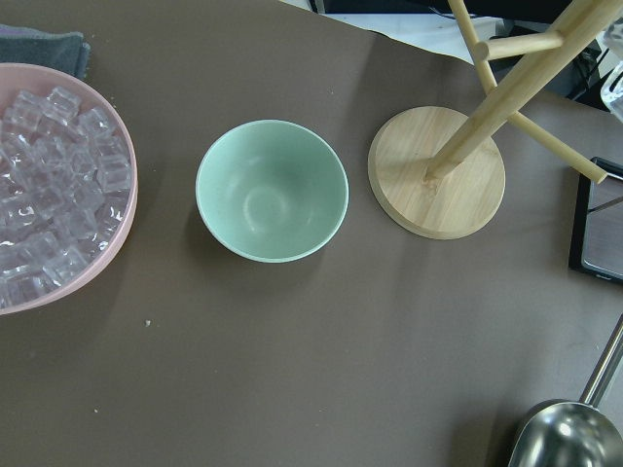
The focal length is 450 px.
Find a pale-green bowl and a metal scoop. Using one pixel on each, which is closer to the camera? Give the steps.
Pale-green bowl: pixel (271, 189), depth ≈ 44.5 cm
Metal scoop: pixel (566, 433), depth ≈ 40.2 cm
Comparison: 40.2 < 44.5
Answer: metal scoop
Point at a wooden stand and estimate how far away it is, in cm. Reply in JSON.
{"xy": [435, 167], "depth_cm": 45.5}
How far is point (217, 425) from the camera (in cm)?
38.9
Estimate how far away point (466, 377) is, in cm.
43.0
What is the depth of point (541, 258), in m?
0.475
